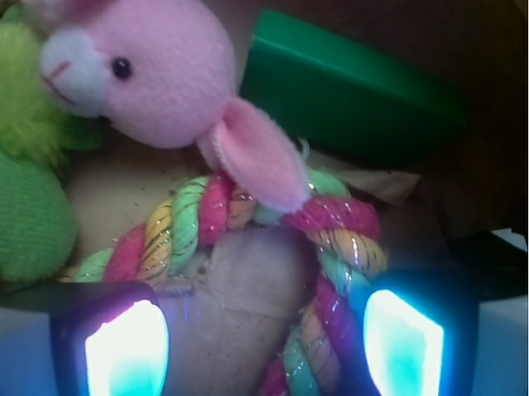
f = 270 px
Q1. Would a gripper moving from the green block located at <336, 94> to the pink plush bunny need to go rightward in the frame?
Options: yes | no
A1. no

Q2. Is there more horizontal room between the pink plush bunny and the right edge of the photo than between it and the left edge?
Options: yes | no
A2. yes

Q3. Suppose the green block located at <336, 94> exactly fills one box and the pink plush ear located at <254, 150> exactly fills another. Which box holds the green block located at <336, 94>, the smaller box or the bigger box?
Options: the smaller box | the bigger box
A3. the bigger box

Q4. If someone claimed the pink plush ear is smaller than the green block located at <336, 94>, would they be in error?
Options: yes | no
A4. no

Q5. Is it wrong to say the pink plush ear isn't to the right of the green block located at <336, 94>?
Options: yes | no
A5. no

